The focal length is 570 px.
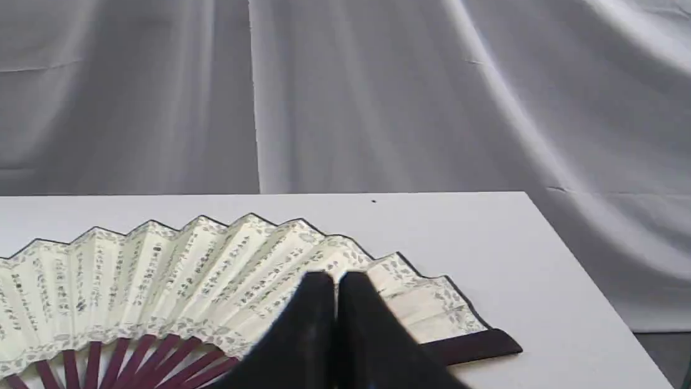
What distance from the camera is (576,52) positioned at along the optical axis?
1404 millimetres

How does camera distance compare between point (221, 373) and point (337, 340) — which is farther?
point (221, 373)

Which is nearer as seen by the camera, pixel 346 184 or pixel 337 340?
pixel 337 340

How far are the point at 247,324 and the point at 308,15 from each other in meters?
1.047

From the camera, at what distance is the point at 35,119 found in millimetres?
1452

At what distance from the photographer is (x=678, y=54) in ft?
4.643

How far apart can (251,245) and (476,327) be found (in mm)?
241

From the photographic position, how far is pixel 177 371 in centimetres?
41.2

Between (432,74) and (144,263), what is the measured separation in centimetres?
101.0

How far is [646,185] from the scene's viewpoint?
5.075 ft

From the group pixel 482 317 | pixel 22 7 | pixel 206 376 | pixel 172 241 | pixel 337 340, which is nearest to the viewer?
pixel 337 340

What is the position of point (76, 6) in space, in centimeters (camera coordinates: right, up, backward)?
(-65.5, 45.8, -136.4)

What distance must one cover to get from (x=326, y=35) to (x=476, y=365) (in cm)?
109.1

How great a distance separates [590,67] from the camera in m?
1.419

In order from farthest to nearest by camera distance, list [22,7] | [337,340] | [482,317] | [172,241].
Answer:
[22,7]
[172,241]
[482,317]
[337,340]

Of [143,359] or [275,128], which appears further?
[275,128]

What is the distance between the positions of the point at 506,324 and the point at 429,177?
1.035 metres

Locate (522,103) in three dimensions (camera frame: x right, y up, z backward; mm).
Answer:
(445, 230, -1435)

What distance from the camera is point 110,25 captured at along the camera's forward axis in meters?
1.378

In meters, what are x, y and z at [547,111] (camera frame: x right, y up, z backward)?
(0.511, 0.209, -1.448)

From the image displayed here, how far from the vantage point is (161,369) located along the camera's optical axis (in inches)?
16.29

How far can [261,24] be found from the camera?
137.3 centimetres

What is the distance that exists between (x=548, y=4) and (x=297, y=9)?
60.1cm
